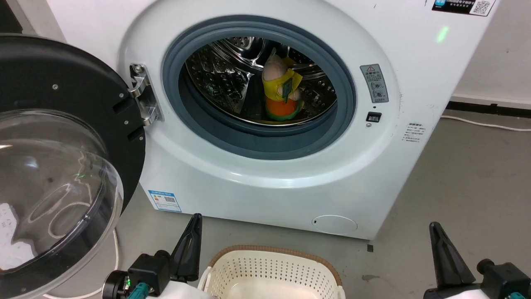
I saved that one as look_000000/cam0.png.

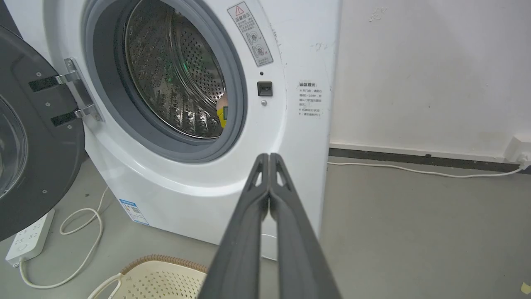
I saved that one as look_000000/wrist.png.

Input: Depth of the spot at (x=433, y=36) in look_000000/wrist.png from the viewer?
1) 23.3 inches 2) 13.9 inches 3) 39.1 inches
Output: 1
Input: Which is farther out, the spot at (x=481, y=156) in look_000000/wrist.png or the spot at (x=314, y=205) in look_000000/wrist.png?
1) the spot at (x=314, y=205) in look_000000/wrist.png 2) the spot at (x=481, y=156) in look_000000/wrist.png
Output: 2
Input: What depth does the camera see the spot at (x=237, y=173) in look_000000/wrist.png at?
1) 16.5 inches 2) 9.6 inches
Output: 1
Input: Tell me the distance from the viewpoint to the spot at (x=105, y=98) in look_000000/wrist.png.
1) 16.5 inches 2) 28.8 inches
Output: 1
